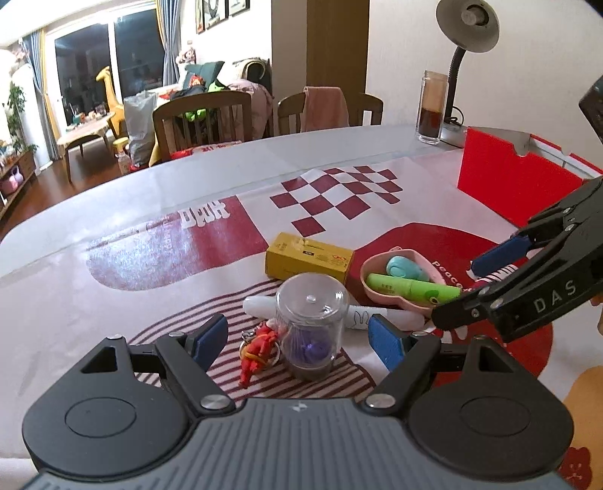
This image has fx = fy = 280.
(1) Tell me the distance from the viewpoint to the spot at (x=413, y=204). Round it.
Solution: Somewhere near 36 cm.
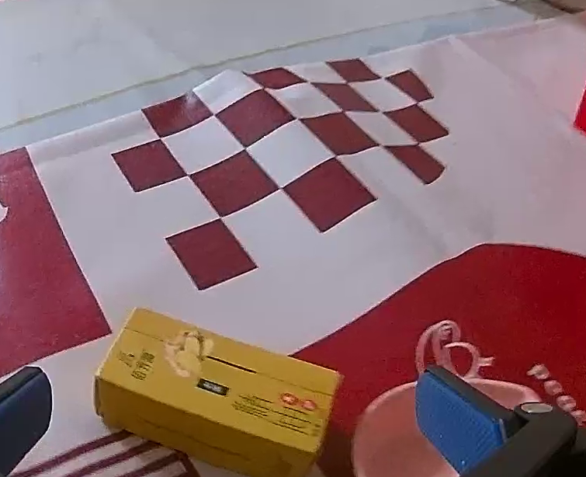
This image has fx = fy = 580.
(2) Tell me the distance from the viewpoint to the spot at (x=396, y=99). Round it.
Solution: Somewhere near 35 cm.
